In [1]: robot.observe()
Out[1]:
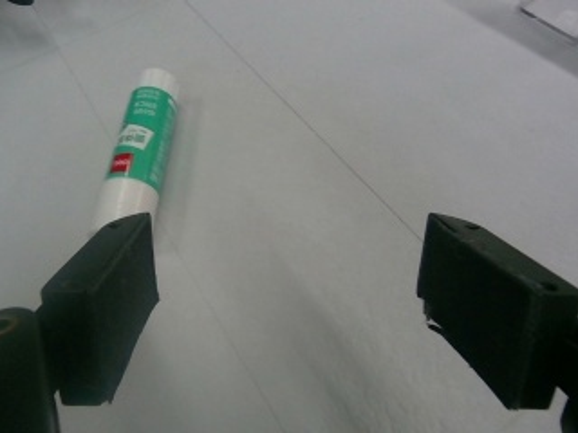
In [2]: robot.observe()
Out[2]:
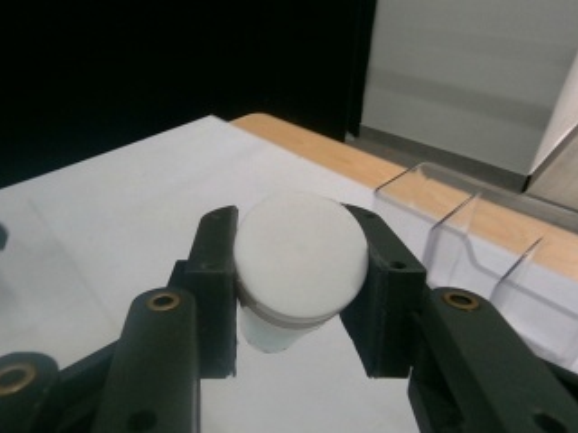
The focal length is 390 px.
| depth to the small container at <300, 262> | 8 cm |
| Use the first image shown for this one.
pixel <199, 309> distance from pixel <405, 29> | 21 cm |
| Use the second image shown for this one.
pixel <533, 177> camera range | 159 cm |
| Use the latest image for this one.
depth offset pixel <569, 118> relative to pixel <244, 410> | 144 cm |
